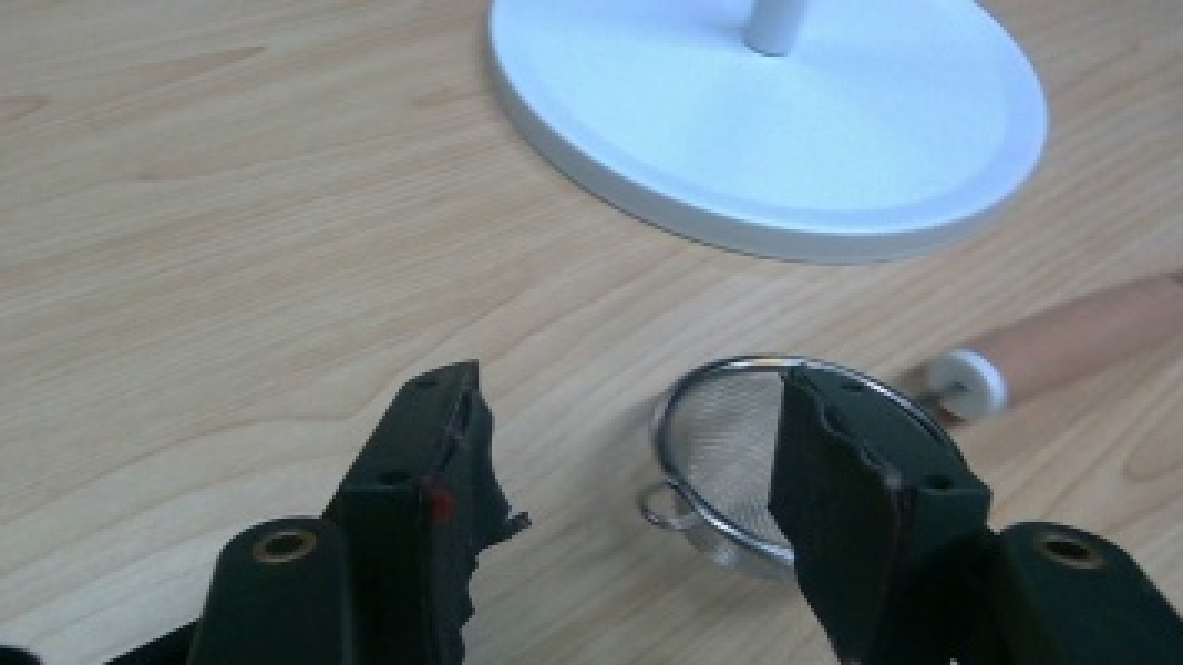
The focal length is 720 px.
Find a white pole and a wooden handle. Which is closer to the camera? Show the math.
White pole: pixel (762, 41), depth ≈ 26.7 cm
Wooden handle: pixel (1031, 357), depth ≈ 18.8 cm
Compare the depths: 18.8 < 26.7
Answer: wooden handle
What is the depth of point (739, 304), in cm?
21.3
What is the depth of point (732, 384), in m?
0.195
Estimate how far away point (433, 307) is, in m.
0.202
